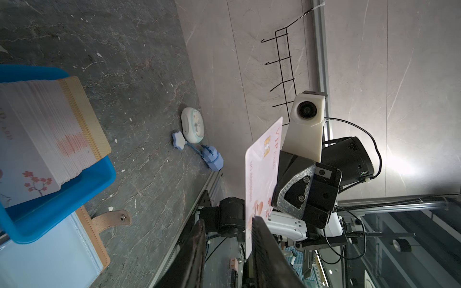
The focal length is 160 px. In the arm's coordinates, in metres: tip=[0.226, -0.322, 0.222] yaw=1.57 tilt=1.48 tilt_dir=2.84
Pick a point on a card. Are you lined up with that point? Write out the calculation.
Card: pixel (262, 174)
Where the gripper would land if it went straight down: (4, 256)
Gap right in the image ≈ -0.006 m, ignoring height (the point only appears right of the landing spot because of the viewpoint)
Gap up in the image ≈ 0.026 m
Image right, in the arm's axes = (cos(yaw), sin(yaw)) = (cos(1.57), sin(1.57)) = (0.001, 1.000)
Image up, in the arm's axes = (-sin(yaw), cos(yaw)) = (-1.000, 0.001)
Move = gap right × image right + gap up × image up = -0.006 × (0.001, 1.000) + 0.026 × (-1.000, 0.001) = (-0.026, -0.006) m
Goal = tip + move = (0.226, -0.322) + (-0.026, -0.006) = (0.200, -0.328) m
Length of the move = √((-0.026)² + (-0.006)²) = 0.027 m
Lined up (within 0.02 m)? 0.027 ≥ 0.02, so no
